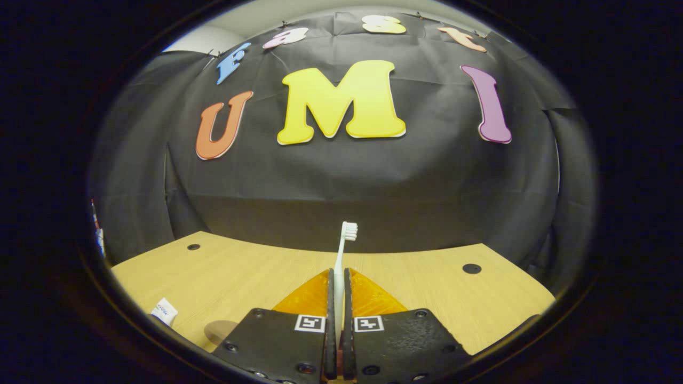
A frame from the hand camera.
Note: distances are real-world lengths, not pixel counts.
Determine the distance from the spot at column 358, row 136 to the spot at column 415, row 97.
=> approx. 21.6 cm
What's the depth to the spot at column 270, row 257?
=> approx. 43.5 cm
Under 100 cm from the camera, the spot at column 358, row 136? True or false?
=> true
